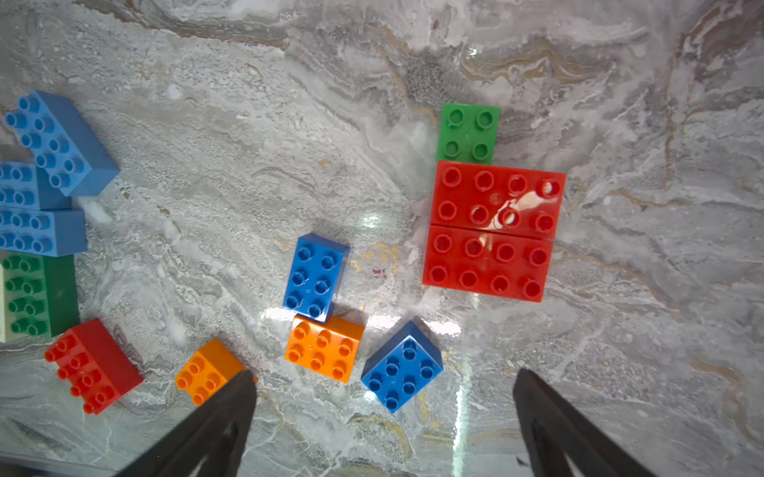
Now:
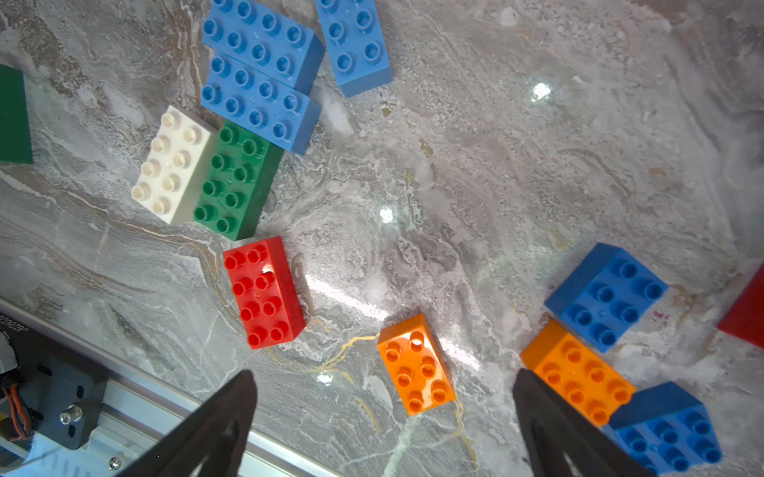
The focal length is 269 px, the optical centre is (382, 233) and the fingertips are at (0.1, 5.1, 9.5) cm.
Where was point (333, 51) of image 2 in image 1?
[49, 174]
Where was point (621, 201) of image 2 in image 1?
[310, 195]
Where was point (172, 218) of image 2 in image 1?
[5, 337]
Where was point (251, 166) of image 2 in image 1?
[37, 278]
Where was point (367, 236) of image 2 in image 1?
[154, 293]
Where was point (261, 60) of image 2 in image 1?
[6, 200]
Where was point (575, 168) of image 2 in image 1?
[268, 183]
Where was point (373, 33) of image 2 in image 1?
[70, 150]
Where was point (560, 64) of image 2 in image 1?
[223, 110]
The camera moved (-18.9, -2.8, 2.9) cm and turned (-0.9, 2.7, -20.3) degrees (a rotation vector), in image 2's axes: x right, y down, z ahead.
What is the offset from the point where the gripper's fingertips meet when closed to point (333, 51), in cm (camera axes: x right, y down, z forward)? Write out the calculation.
In image 1: (49, 174)
Lens distortion: small
With the camera's turn undone = (49, 174) rotated by (0.9, -2.7, 20.3) degrees = (58, 44)
Shift in x = 58 - 333 = -275 px
Pixels from centre = 58 - 382 = -324 px
Depth = (focal length * move right - pixels from centre * move ahead) / shift = (269 * (-18.9) - (-324) * 2.9) / (-275) = (-5084.1 - (-939.6)) / (-275) = -4144.5 / (-275) = 15.1 cm
Right of the camera ≈ -2.8 cm
Down from the camera ≈ -9.5 cm
Offset = (right, down, depth) - fingertips = (-2.8, -9.5, 15.1) - (0.1, 5.1, 9.5) = (-2.9, -14.6, 5.6) cm
Between the fingers? no
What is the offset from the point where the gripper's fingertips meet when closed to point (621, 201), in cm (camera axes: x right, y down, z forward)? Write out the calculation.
In image 1: (310, 195)
Lens distortion: small
With the camera's turn undone = (310, 195) rotated by (0.9, -2.7, 20.3) degrees = (315, 165)
Shift in x = 315 - 621 = -306 px
Pixels from centre = 315 - 382 = -67 px
Depth = (focal length * move right - pixels from centre * move ahead) / shift = (269 * (-18.9) - (-67) * 2.9) / (-306) = (-5084.1 - (-194.3)) / (-306) = -4889.8 / (-306) = 16.0 cm
Right of the camera = (x - centre x) * depth / focal length = (621 - 382) * 16.0 / 269 = 14.2 cm
Down from the camera = (y - centre y) * depth / focal length = (201 - 233) * 16.0 / 269 = -1.9 cm
Offset = (right, down, depth) - fingertips = (14.2, -1.9, 16.0) - (0.1, 5.1, 9.5) = (14.1, -7.0, 6.5) cm
Between the fingers? no
